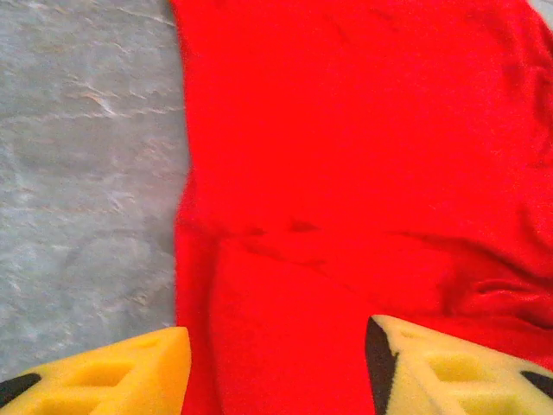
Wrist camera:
Between the point at (182, 343) and the point at (289, 171), the greater distance from the camera belongs to the point at (289, 171).
In terms of distance to the camera, between the point at (181, 336) and the point at (415, 236) the larger belongs to the point at (415, 236).
The distance from the camera to the point at (337, 304) is 17.2 cm.
From where the picture was taken, the point at (334, 345) is about 16.7 cm away.
From the viewpoint of this photo, the point at (396, 71) is 20.0 cm away.
The point at (337, 304) and the point at (182, 343) sit about 10.2 cm from each other.
